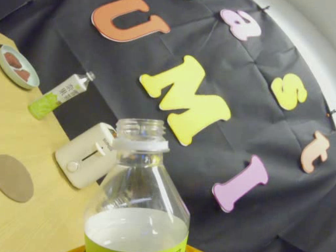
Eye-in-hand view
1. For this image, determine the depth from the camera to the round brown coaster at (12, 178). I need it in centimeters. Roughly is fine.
29 cm from the camera.
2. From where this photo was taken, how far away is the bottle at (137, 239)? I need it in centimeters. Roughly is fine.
The camera is 9 cm from the bottle at (137, 239).
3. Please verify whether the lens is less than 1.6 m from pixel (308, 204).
yes
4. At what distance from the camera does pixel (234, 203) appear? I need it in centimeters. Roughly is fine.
83 cm.
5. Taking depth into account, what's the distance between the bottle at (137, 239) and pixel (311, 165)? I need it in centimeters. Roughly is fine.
I'd say 110 cm.
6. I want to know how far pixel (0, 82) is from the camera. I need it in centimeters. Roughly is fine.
Depth: 45 cm.
